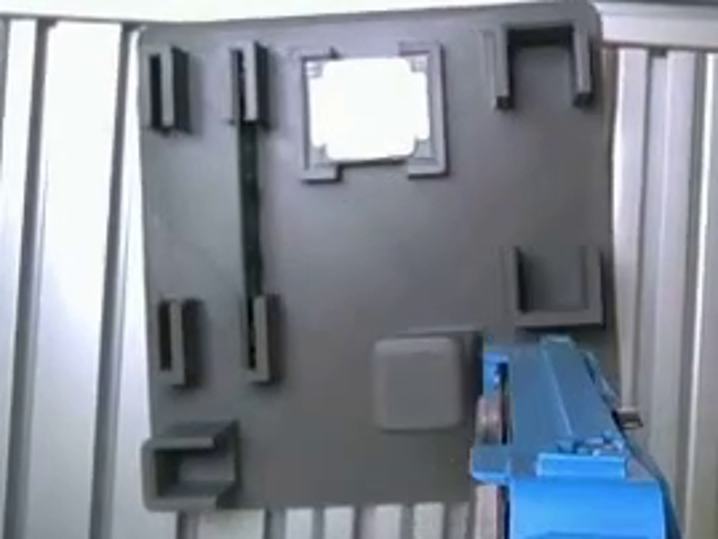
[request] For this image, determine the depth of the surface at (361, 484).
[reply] 18.5 inches
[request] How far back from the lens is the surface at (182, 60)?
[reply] 18.2 inches
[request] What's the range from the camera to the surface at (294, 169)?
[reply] 18.4 inches
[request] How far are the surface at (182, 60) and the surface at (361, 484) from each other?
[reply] 7.9 inches
